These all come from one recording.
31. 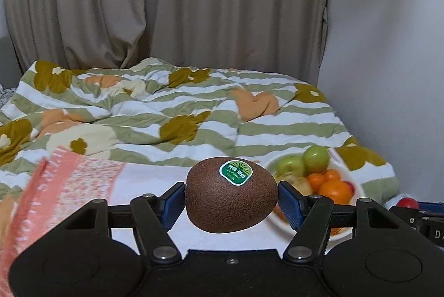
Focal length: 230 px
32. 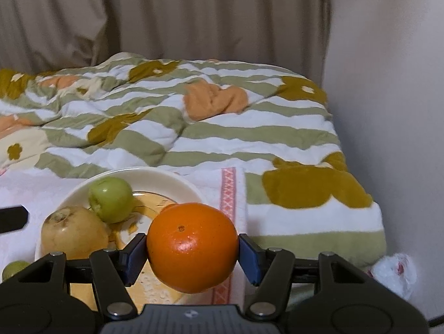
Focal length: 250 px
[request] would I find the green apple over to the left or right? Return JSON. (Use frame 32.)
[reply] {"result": "left"}
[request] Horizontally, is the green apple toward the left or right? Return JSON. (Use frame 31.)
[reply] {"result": "right"}
